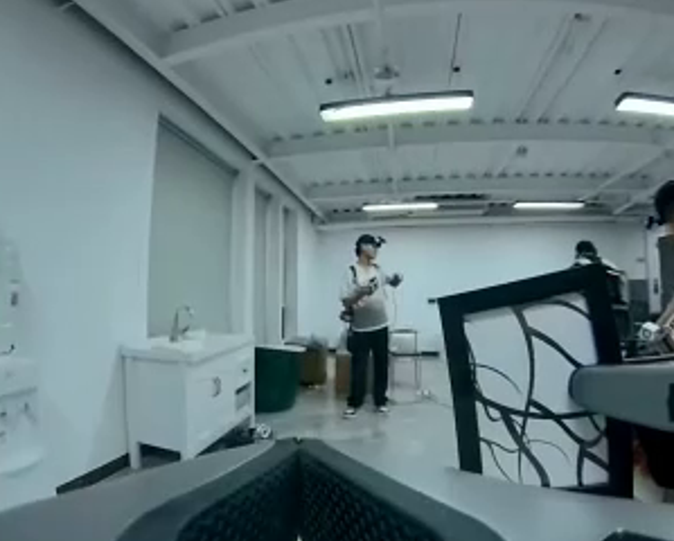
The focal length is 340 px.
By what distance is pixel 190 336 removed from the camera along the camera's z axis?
2.411 metres

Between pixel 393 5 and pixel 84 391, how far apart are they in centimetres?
272.4

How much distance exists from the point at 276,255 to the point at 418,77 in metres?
2.994

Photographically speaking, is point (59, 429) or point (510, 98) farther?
point (510, 98)

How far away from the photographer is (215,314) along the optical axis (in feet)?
10.566

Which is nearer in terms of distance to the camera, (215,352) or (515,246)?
(215,352)

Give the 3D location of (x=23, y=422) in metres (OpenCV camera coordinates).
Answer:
(-1.206, 0.599, 0.932)

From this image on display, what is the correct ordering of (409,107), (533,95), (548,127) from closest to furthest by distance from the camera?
(409,107) → (533,95) → (548,127)

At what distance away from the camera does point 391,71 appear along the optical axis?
2008mm

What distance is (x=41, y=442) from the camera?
0.999 meters

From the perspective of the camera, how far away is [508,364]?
0.214 m

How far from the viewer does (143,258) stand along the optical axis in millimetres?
2046

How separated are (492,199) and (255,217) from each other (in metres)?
3.637

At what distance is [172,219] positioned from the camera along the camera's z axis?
2.542 metres

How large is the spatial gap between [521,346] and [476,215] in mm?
5572

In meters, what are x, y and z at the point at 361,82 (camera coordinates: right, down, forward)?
(0.234, -1.587, 2.688)

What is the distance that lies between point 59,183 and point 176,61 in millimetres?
1166

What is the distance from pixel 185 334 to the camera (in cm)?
234.3

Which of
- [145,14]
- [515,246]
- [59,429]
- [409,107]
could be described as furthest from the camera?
[515,246]

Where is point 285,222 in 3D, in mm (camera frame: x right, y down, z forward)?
(-778, -742, 5087)

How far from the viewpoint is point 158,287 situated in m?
2.340

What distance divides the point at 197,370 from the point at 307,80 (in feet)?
7.829
